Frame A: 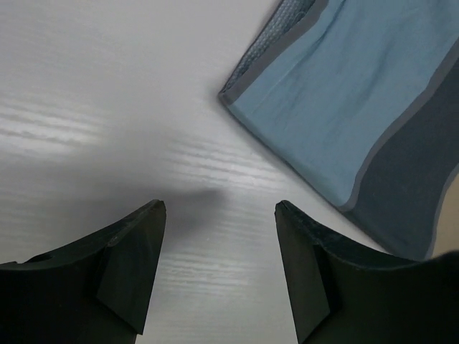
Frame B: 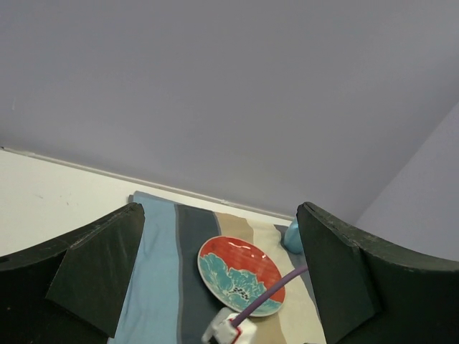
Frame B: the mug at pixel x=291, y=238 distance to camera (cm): 80
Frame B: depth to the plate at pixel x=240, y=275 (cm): 64
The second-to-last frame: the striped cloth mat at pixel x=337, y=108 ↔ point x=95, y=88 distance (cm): 16
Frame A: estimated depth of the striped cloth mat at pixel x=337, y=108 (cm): 20
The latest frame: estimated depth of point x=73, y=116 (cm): 67
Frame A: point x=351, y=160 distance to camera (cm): 21
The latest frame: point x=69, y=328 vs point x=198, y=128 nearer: point x=69, y=328
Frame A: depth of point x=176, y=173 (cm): 16
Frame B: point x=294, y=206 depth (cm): 99
